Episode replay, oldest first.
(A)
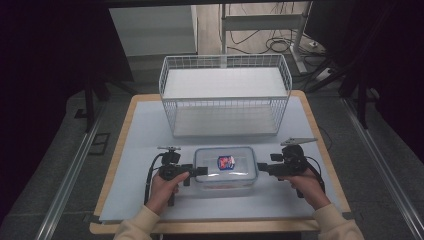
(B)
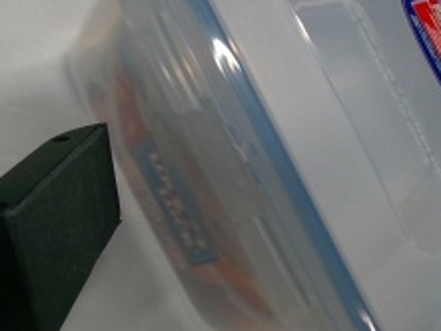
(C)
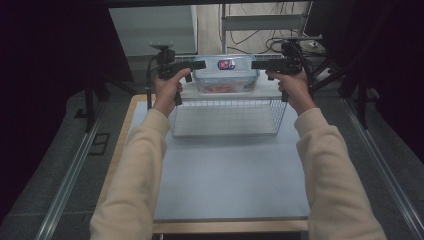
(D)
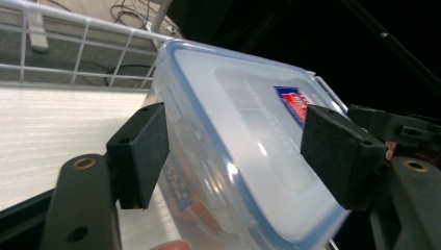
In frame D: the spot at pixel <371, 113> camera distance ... 24cm
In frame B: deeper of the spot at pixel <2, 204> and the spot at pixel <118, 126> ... The spot at pixel <118, 126>
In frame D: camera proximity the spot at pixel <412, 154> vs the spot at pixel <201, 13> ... The spot at pixel <412, 154>
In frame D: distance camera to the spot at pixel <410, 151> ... 22cm
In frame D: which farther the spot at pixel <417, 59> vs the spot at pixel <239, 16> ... The spot at pixel <239, 16>
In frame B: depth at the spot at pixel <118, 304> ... 12cm
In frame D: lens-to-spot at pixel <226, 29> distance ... 143cm
